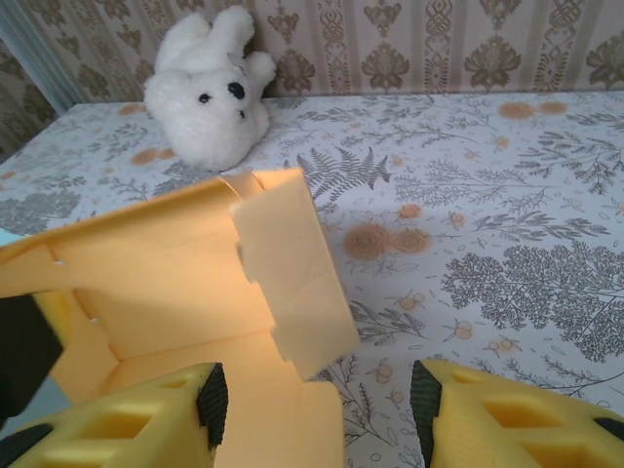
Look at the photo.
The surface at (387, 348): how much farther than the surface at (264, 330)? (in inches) 1.9 in.
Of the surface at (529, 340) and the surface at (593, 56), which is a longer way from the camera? The surface at (593, 56).
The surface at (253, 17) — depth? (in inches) 21.6 in.
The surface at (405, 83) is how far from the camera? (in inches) 21.9 in.
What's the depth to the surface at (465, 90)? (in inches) 21.1 in.
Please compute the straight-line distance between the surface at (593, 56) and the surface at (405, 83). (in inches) 9.0 in.
